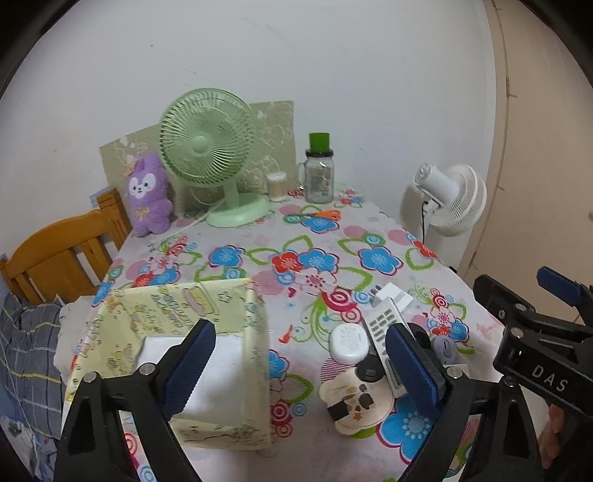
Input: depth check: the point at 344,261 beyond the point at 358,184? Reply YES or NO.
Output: NO
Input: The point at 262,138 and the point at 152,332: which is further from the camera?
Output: point at 262,138
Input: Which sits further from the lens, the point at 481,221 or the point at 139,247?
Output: point at 481,221
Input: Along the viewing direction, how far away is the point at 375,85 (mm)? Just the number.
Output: 545
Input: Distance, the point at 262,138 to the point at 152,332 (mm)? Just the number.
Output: 562
